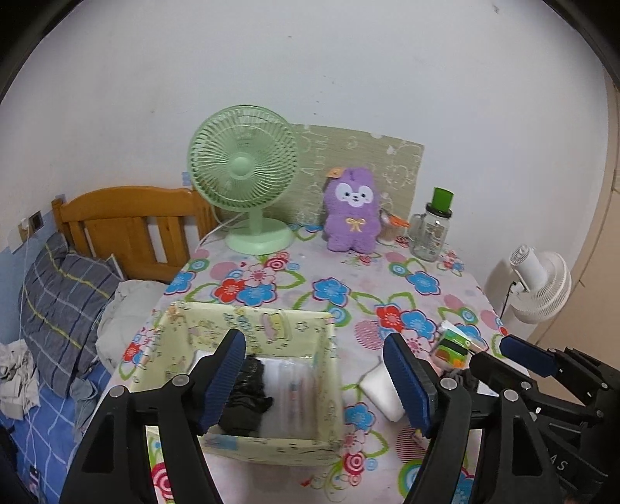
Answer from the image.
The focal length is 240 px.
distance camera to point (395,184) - 24.0 inches
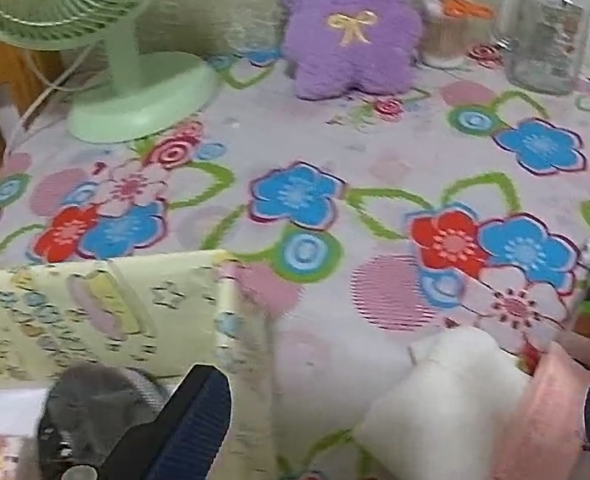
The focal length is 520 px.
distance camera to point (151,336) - 9.6 inches
